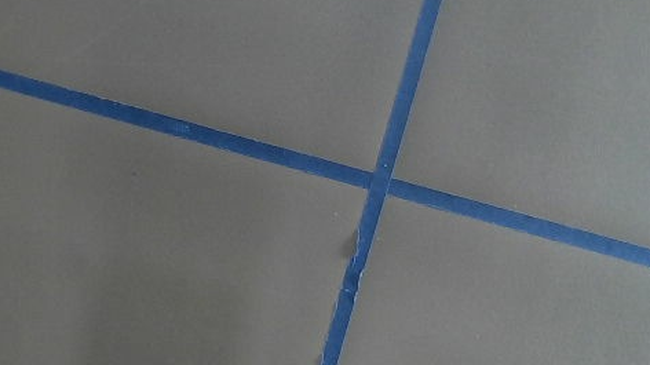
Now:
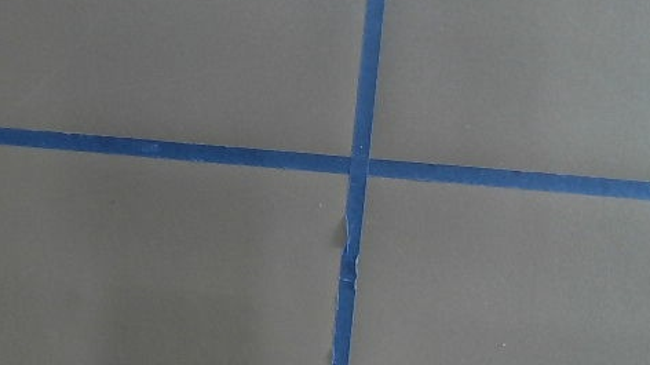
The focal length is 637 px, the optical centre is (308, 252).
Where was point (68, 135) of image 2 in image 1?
[101, 100]
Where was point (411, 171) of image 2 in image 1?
[428, 197]
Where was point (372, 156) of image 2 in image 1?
[394, 176]
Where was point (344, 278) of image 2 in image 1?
[346, 289]
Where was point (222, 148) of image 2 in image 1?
[250, 141]
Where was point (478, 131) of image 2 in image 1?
[499, 171]
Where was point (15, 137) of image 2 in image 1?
[49, 92]
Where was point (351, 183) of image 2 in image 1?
[369, 199]
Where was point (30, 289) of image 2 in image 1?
[36, 244]
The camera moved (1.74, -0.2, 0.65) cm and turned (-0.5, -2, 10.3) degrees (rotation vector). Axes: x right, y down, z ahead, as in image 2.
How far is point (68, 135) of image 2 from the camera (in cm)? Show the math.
Same point in image 1: (101, 100)
Lens distortion: small
Corrected for the turn = (101, 100) rotated by (0.5, 2, -10.3) degrees = (101, 133)
Shift in x = 101 - 68 = 33 px
Pixels from centre = 101 - 308 = -207 px
Depth = (focal length × move right - pixels from centre × move ahead) / shift = (637 × 1.74 - (-207) × 0.65) / 33 = (1108.38 - (-134.55)) / 33 = 1242.93 / 33 = 37.7 cm
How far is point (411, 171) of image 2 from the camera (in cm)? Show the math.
Same point in image 1: (428, 197)
Lens distortion: small
Corrected for the turn = (428, 197) rotated by (0.5, 2, -10.3) degrees = (439, 168)
Shift in x = 439 - 411 = 28 px
Pixels from centre = 439 - 308 = 131 px
Depth = (focal length × move right - pixels from centre × move ahead) / shift = (637 × 1.74 - 131 × 0.65) / 28 = (1108.38 - 85.15) / 28 = 1023.23 / 28 = 36.5 cm
